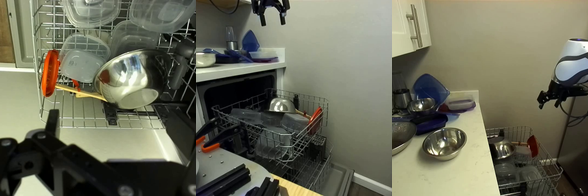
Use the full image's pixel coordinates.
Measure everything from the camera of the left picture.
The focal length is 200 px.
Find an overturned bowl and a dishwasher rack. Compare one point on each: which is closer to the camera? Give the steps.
Overturned bowl: at (132, 77), depth ≈ 64.0 cm
Dishwasher rack: at (34, 43), depth ≈ 55.6 cm
Comparison: 55.6 < 64.0
Answer: dishwasher rack
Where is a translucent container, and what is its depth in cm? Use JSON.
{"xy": [83, 69], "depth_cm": 67.5}
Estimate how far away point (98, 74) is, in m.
0.680
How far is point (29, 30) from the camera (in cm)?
103.0
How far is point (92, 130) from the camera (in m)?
0.869
